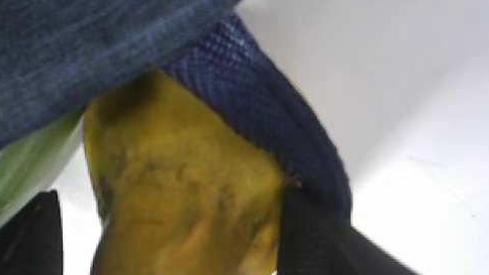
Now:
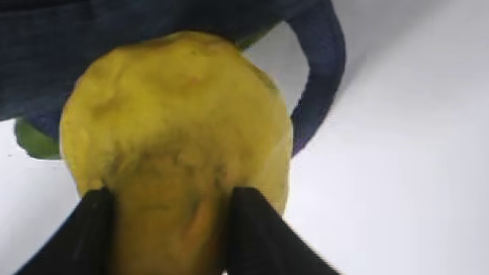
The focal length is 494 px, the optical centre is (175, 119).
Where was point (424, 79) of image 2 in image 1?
[367, 118]
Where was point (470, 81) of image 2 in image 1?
[429, 121]
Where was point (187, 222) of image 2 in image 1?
moved
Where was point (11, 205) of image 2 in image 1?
out of view
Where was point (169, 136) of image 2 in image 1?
moved
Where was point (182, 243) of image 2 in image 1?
moved
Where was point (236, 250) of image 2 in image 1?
on the gripper
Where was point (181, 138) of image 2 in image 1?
moved
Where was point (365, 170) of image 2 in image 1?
hidden
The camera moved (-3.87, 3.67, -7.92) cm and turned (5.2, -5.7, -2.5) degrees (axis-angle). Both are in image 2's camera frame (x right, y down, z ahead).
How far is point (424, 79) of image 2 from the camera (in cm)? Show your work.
Match in image 1: (367, 118)
Lens distortion: small
With the camera's turn undone = (367, 118) rotated by (-5.2, 5.7, 2.5) degrees = (426, 174)
Parallax in y = 174 − 79 = 95 px
Pixels from centre = 174 − 119 = 55 px
Depth = (focal length × move down − pixels from centre × move ahead) ÷ parallax = (494 × 3.67 − 55 × (-7.92)) ÷ 95 = (1812.98 − (-435.6)) ÷ 95 = 2248.58 ÷ 95 = 23.7 cm
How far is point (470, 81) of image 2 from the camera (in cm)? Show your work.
Match in image 1: (429, 121)
Lens distortion: small
With the camera's turn undone = (429, 121) rotated by (-5.2, 5.7, 2.5) degrees = (495, 180)
Parallax in y = 180 − 81 = 99 px
Pixels from centre = 180 − 119 = 61 px
Depth = (focal length × move down − pixels from centre × move ahead) ÷ parallax = (494 × 3.67 − 61 × (-7.92)) ÷ 99 = (1812.98 − (-483.12)) ÷ 99 = 2296.1 ÷ 99 = 23.2 cm
